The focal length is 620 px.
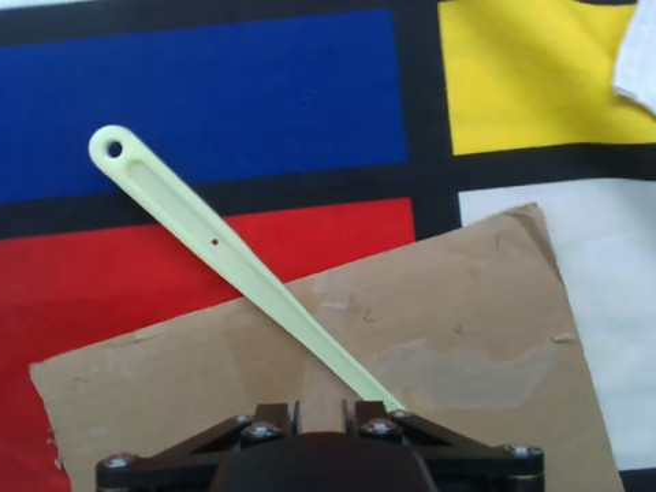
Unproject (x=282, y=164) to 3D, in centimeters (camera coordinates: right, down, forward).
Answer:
(-2.5, -4.5, 33.9)

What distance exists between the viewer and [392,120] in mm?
338

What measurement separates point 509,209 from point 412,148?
0.063 metres

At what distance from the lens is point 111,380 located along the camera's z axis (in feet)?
1.111

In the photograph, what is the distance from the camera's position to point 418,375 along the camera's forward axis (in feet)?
1.108

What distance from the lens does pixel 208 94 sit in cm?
33.7

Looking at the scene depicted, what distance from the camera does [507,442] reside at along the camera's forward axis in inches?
13.39

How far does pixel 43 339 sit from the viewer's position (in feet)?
1.117

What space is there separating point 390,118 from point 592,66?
0.109 metres

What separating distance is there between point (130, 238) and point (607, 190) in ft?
0.863

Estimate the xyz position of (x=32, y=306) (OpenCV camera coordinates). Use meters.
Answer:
(-0.161, 0.033, 0.340)

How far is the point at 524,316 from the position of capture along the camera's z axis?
13.33 inches

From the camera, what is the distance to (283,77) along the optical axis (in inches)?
13.26

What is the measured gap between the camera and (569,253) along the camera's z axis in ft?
1.119

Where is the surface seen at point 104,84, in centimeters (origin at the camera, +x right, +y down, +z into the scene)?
(-12.1, -8.8, 33.6)

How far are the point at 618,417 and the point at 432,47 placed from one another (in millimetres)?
228

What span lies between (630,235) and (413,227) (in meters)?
0.120

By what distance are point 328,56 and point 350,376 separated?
0.174 m
